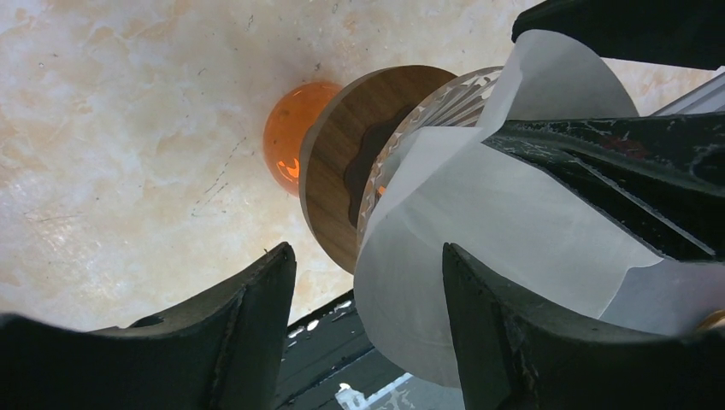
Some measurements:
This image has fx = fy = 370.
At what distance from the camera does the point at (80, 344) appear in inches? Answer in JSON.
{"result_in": 1.6}
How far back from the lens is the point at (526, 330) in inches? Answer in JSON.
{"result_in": 2.8}
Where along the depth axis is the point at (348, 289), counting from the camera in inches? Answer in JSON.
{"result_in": 13.3}
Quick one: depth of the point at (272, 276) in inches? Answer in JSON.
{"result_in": 4.4}
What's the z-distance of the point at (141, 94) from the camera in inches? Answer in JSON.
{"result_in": 9.2}
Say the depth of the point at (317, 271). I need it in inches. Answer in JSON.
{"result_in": 12.6}
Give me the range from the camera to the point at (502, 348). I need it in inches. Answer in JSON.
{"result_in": 3.3}
